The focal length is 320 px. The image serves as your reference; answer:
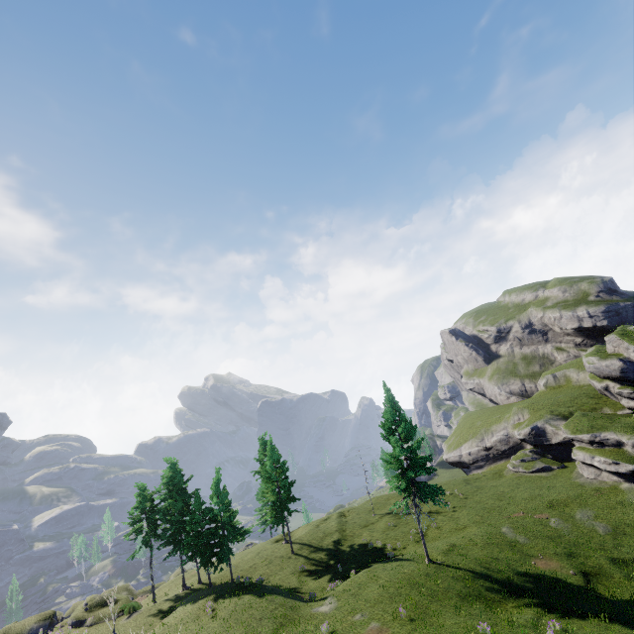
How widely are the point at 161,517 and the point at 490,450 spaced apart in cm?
4895

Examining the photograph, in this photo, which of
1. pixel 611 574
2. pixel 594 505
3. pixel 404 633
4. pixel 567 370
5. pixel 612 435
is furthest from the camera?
pixel 567 370

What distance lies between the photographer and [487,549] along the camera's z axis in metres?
28.3

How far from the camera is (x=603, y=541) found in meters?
26.9

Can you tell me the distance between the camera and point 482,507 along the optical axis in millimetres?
36562

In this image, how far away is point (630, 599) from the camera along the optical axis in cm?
2097

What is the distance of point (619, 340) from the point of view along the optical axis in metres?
39.6

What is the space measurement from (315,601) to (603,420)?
3783 centimetres

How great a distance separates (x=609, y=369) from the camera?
39.3 m

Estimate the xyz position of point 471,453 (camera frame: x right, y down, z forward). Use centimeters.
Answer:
(2638, 2332, 5428)

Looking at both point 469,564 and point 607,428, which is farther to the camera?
point 607,428

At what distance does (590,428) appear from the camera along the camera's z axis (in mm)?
37344

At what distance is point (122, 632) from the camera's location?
95.7ft

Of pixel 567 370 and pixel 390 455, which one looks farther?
pixel 567 370

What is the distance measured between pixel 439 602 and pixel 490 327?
63846 millimetres

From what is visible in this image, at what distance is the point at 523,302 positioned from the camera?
7362 cm

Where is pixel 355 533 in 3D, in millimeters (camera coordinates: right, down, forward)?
(4726, 26822, 39281)

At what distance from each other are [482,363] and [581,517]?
45581mm

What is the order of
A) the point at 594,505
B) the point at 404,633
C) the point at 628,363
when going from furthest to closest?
the point at 628,363
the point at 594,505
the point at 404,633

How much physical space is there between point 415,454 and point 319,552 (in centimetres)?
1888

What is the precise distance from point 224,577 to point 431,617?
2572 centimetres

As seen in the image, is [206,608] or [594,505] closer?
[206,608]

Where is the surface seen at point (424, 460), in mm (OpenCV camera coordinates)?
(9520, 12679, 28078)
